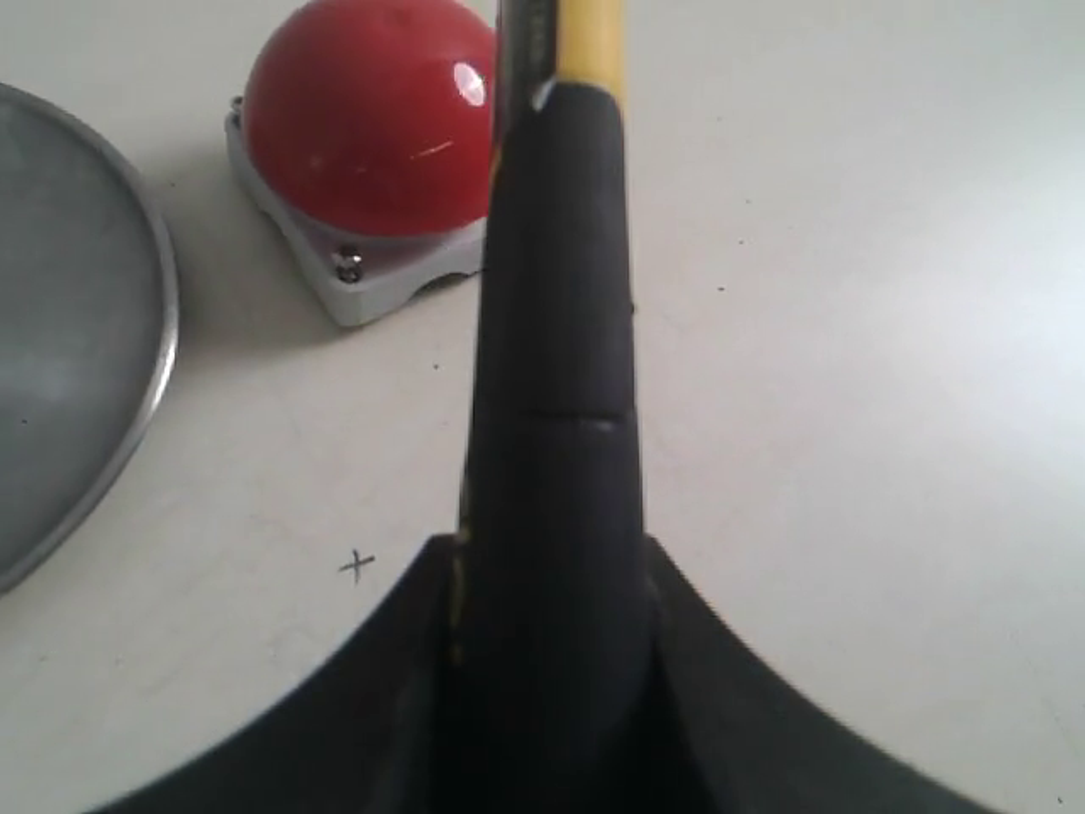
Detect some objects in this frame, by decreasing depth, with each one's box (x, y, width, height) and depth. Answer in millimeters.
1. gray metal plate: [0, 85, 178, 507]; 267 mm
2. red dome push button: [225, 0, 270, 326]; 237 mm

